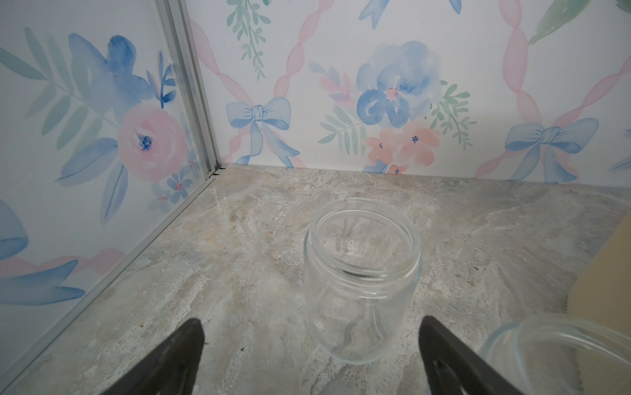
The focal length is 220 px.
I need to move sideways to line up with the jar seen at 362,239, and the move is 2.7 inches to the right.
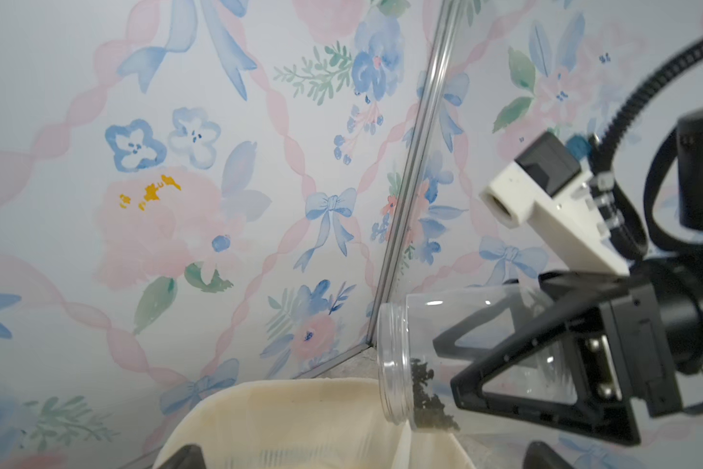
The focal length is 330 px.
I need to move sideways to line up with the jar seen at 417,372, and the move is 1.2 inches to the right.
